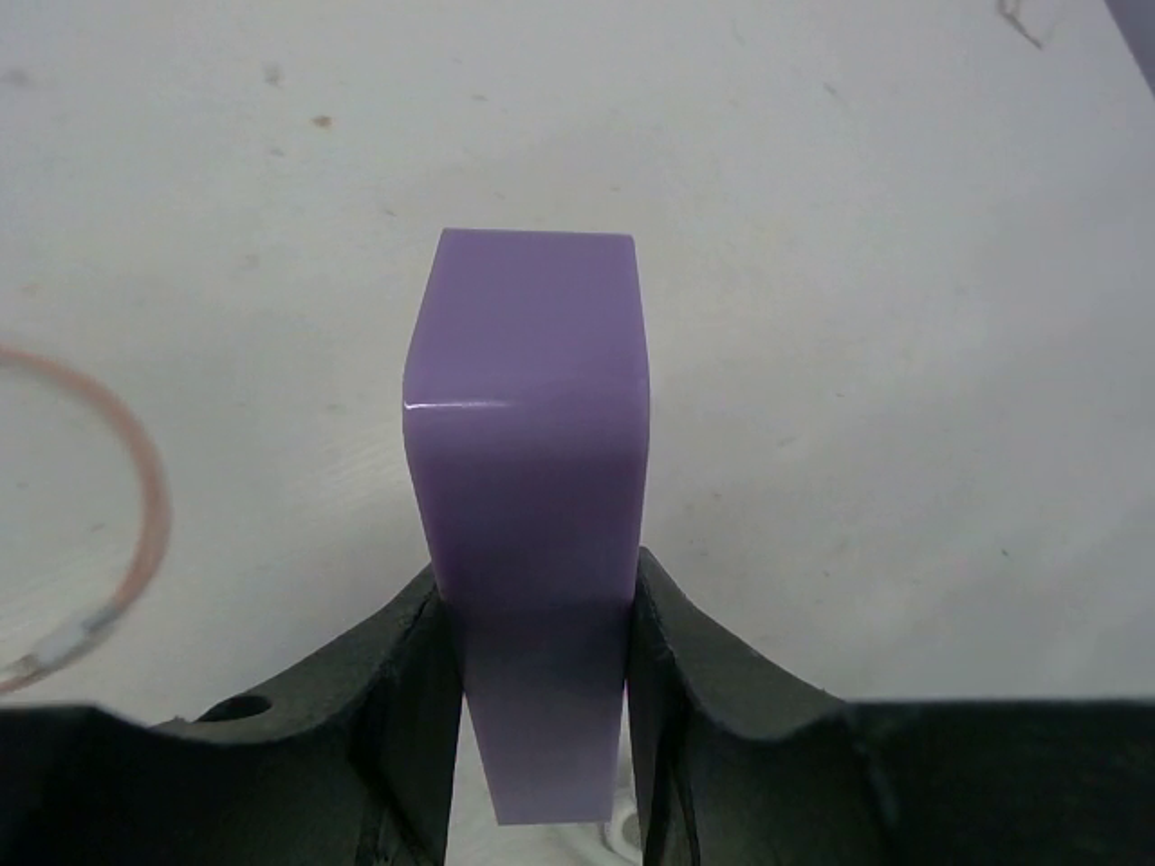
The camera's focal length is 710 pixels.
the purple socket strip @ (527, 370) measured width	0.031 m.
the purple socket strip @ (527, 370) camera range	0.091 m.
